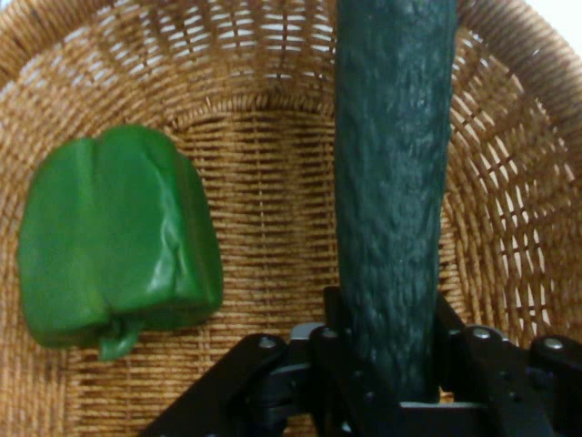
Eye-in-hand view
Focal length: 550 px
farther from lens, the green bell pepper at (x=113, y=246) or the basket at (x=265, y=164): The basket.
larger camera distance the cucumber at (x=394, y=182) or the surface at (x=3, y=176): The surface at (x=3, y=176).
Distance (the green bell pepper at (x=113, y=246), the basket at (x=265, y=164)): 9 cm.
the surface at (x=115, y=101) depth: 25 cm.
